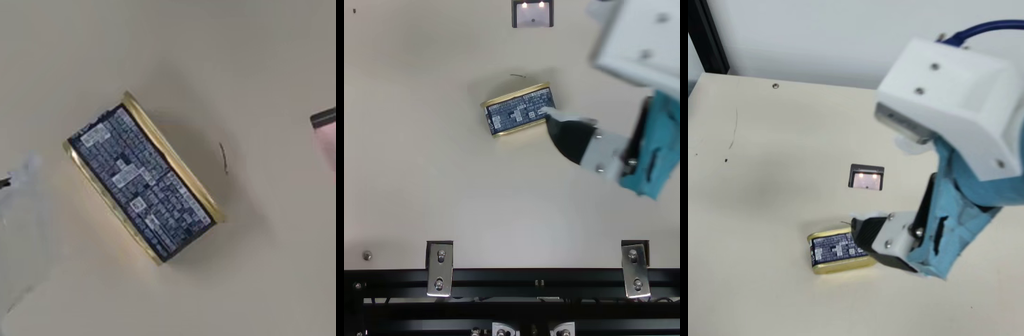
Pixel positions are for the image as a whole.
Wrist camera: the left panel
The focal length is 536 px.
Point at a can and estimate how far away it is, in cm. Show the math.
Location: (144, 184)
Endpoints: (96, 119), (192, 243)
Size in the image = sqrt((192 - 96)^2 + (243 - 119)^2) = 157 px
Actual size: about 9.4 cm
Distance = focal length * actual size / size in the image = 536 * 9.4 / 157 = 32.1 cm
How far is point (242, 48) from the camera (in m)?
0.390
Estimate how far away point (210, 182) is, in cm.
37.2
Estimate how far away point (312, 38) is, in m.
0.400
